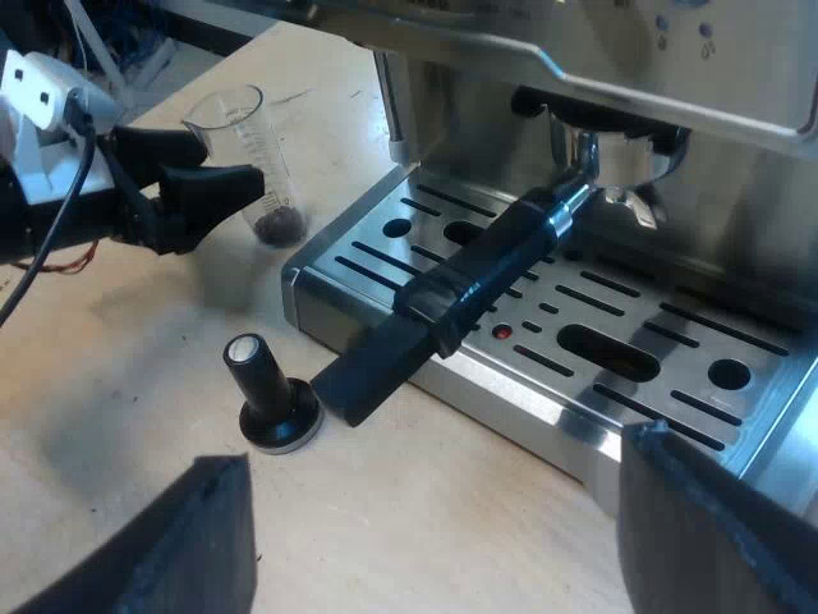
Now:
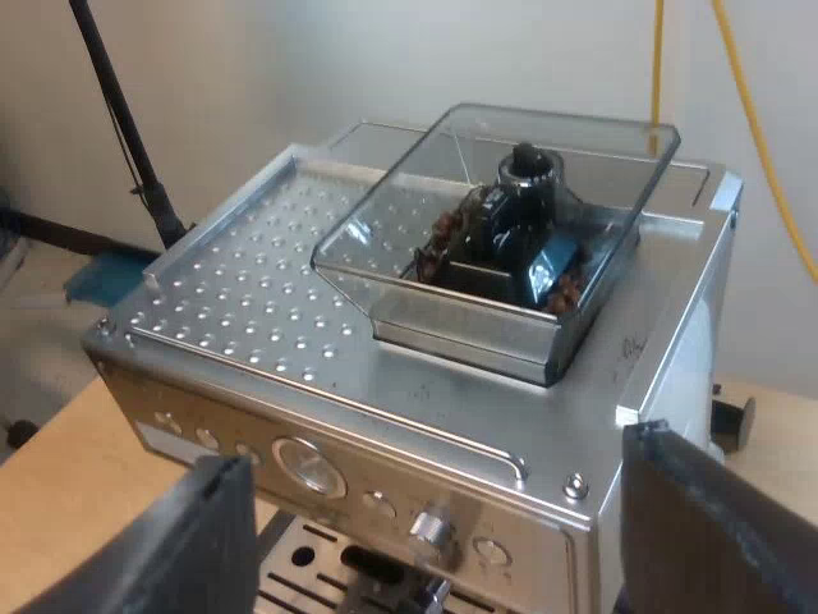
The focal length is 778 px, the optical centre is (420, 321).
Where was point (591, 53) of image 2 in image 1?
out of view
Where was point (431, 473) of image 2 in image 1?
out of view
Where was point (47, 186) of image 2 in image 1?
out of view
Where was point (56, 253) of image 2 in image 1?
[202, 55]
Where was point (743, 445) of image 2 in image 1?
out of view
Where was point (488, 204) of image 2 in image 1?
out of view
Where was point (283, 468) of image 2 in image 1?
out of view
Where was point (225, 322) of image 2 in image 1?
out of view
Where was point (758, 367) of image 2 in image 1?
out of view
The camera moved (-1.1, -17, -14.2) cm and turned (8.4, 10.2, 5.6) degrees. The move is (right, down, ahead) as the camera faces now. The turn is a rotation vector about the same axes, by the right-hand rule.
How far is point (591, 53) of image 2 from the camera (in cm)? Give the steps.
Same point in image 1: out of view, so can't triangulate
Depth by eye ≈ 117.8 cm
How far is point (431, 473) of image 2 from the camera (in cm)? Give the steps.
Same point in image 1: out of view, so can't triangulate
Depth by eye ≈ 34.6 cm
